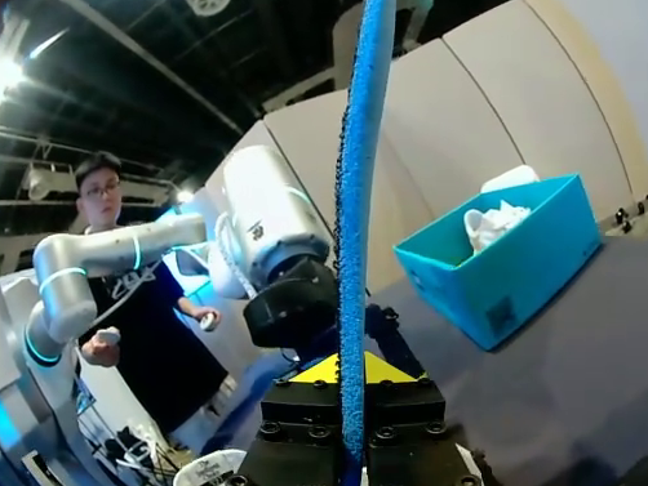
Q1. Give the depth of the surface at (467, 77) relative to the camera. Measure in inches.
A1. 58.0

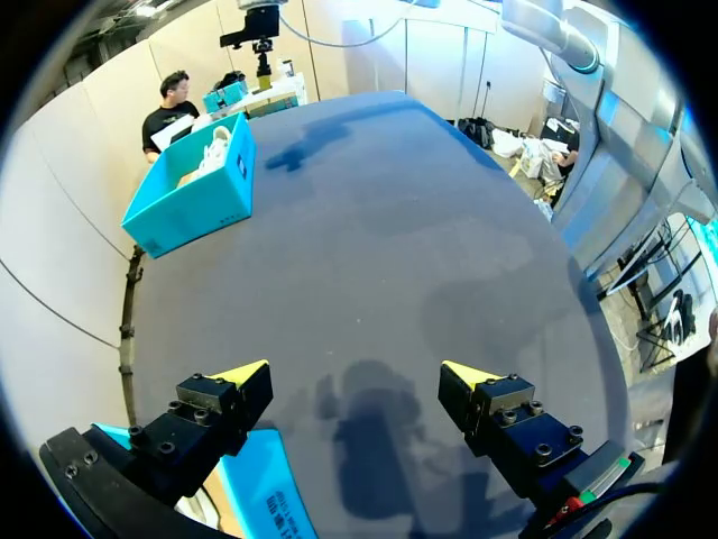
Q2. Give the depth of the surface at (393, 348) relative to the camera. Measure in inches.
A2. 12.3

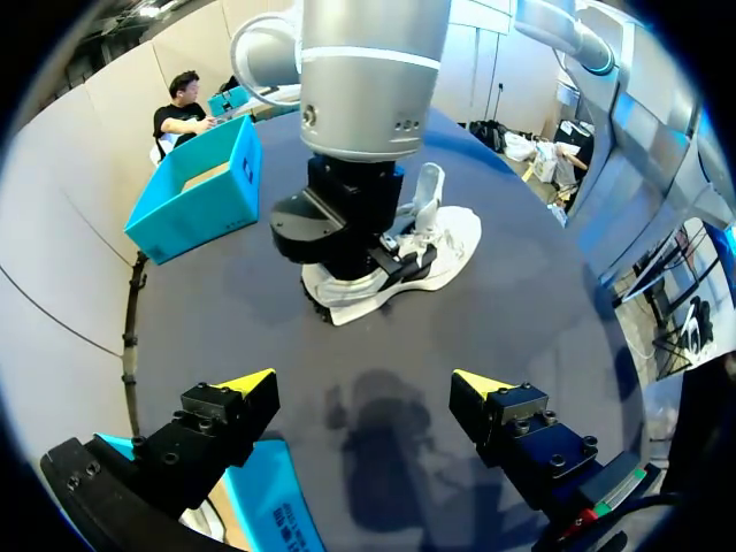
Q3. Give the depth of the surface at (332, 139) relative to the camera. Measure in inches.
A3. 5.3

